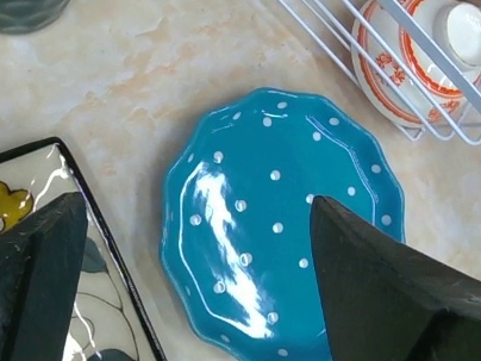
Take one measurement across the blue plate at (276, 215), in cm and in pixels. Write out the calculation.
True span: about 19.2 cm
Edges: (208, 342), (339, 109)
Apparent span = sqrt((339 - 208)^2 + (342 - 109)^2) = 267 px
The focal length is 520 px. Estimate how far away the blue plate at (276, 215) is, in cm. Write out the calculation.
Depth = focal length * true span / apparent span = 520 * 19.2 / 267 = 37.4 cm
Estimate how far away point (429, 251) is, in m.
0.427
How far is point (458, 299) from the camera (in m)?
0.075
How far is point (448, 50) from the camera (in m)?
0.360
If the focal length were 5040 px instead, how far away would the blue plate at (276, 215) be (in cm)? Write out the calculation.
Depth = focal length * true span / apparent span = 5040 * 19.2 / 267 = 362.4 cm
